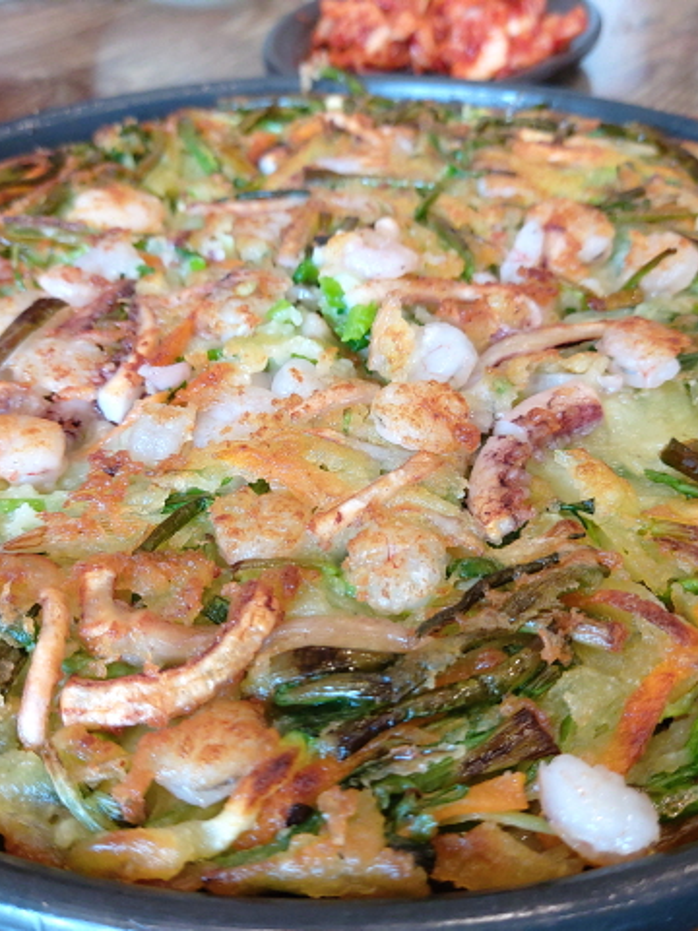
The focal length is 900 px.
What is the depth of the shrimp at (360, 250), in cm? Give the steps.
Edge pixels: (321, 282), (417, 251)
Physical span ≈ 2.7 cm
Span in pixels = √((417 - 321)² + (282 - 251)²) = 101 px
Distance from the camera = focal length · physical span / span in pixels = 900 · 2.7 / 101 = 24.1 cm
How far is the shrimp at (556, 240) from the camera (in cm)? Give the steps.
Edge pixels: (513, 240), (613, 240)
Physical span ≈ 2.6 cm
Span in pixels = 613 - 513 = 100 px
Distance from the camera = focal length · physical span / span in pixels = 900 · 2.6 / 100 = 23.4 cm
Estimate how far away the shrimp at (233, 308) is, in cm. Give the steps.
Edge pixels: (267, 270), (205, 339)
Physical span ≈ 2.2 cm
Span in pixels = √((267 - 205)² + (339 - 270)²) = 93 px
Distance from the camera = focal length · physical span / span in pixels = 900 · 2.2 / 93 = 21.3 cm
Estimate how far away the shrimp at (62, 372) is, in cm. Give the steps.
Edge pixels: (8, 362), (104, 380)
Physical span ≈ 2.2 cm
Span in pixels = √((104 - 8)² + (380 - 362)²) = 98 px
Distance from the camera = focal length · physical span / span in pixels = 900 · 2.2 / 98 = 20.2 cm
